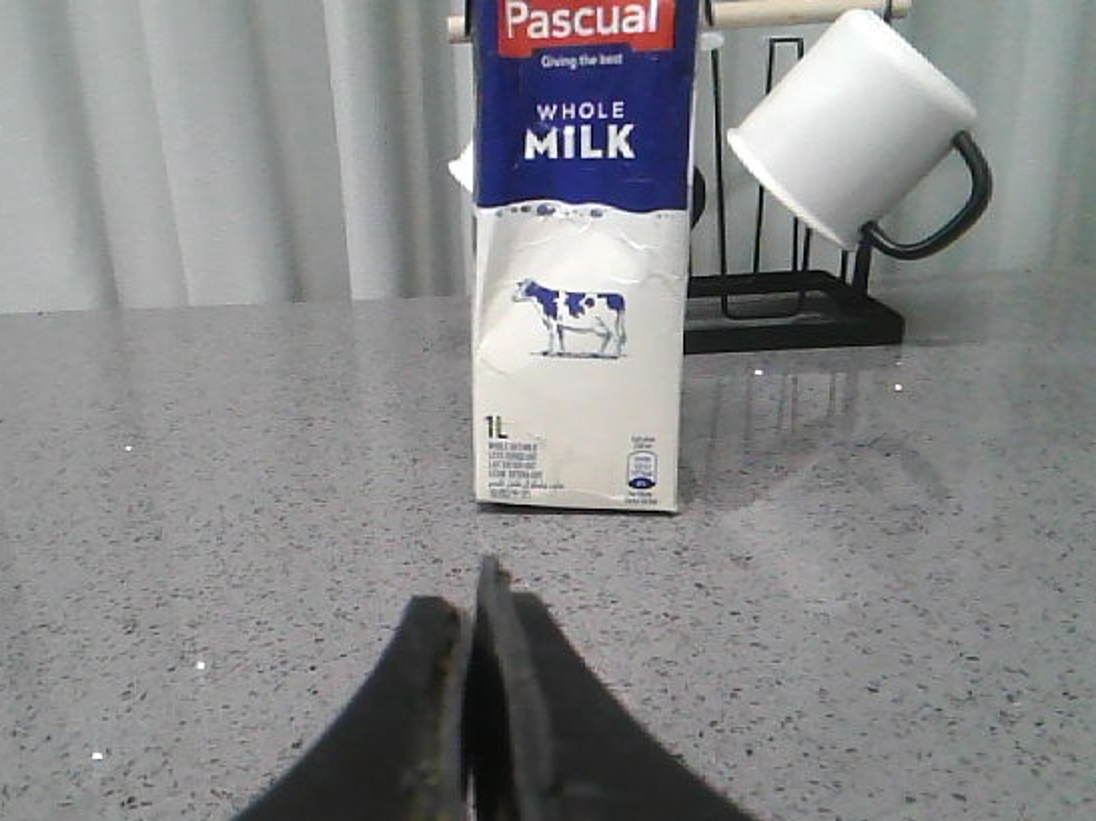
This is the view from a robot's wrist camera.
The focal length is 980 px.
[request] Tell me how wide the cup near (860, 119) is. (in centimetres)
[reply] 11.7 cm
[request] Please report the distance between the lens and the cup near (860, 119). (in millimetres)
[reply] 476 mm
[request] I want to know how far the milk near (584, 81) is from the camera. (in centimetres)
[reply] 31.3 cm
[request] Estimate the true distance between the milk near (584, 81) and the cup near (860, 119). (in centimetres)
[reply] 22.6 cm
